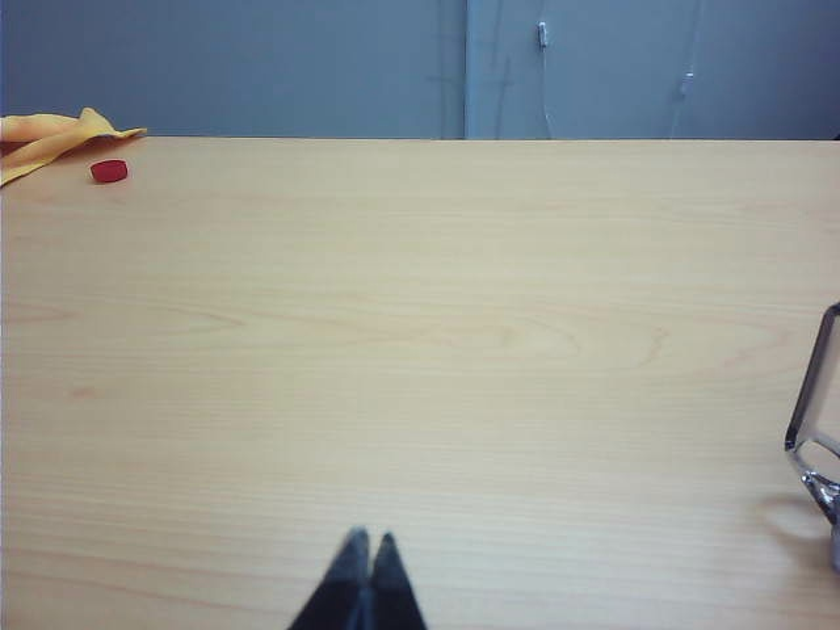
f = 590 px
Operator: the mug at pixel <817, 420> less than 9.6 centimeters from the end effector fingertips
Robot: Nope
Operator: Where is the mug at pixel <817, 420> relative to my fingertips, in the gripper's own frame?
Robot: 16.8 centimeters right, 7.9 centimeters down, 13.4 centimeters forward
